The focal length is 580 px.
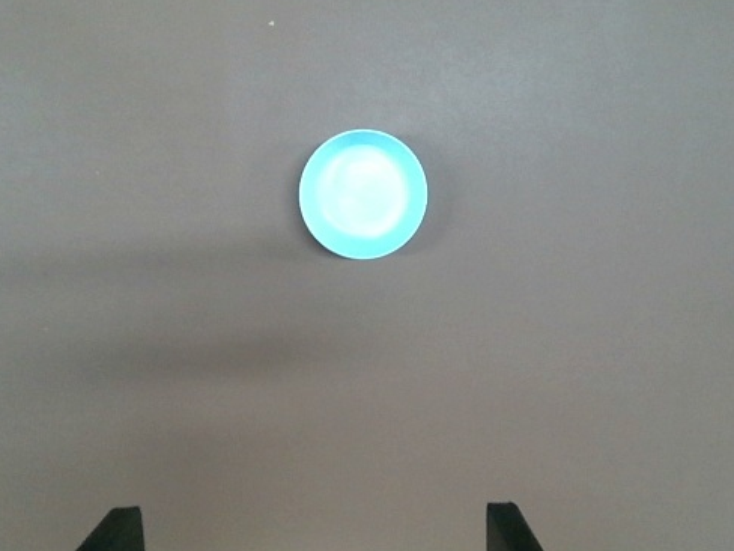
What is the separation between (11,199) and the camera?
1.907 ft

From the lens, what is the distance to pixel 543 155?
22.88 inches

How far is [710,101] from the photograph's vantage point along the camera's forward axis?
572 mm

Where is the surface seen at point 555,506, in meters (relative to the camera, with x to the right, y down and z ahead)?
(0.217, 0.266, 0.660)

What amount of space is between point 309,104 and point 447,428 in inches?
14.58

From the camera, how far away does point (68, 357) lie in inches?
24.23

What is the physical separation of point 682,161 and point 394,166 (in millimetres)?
285

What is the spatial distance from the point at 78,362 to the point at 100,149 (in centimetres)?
22.7

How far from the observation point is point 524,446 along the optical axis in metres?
0.64

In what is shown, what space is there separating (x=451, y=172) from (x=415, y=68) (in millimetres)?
104

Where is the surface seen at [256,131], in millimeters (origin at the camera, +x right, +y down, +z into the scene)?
(-108, -140, 573)

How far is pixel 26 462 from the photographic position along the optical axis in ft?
2.09

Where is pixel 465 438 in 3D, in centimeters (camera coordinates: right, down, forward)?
(10.9, 18.2, 64.1)

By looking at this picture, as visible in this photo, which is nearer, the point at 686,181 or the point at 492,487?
the point at 686,181

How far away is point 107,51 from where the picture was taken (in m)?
0.56

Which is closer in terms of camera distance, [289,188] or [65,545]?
[289,188]

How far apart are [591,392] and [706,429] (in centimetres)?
14.0

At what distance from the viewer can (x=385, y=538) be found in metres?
0.67

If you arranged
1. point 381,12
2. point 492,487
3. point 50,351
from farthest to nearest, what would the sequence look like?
point 492,487, point 50,351, point 381,12

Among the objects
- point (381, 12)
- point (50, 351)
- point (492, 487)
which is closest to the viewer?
point (381, 12)

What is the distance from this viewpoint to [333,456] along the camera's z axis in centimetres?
64.2

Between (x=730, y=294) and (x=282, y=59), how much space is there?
0.52 m
